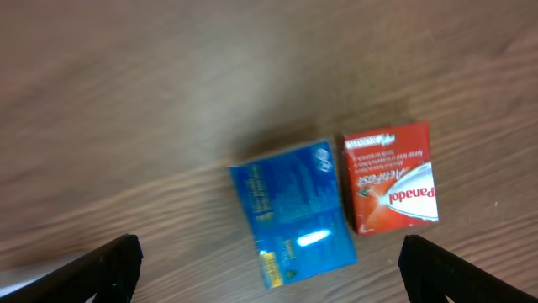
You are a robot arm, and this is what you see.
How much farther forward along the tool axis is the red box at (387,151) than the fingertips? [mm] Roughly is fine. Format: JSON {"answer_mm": 124}
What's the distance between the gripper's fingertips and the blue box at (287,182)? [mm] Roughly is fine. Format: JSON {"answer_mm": 121}
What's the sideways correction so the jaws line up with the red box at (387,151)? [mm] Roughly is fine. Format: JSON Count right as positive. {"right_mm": 95}
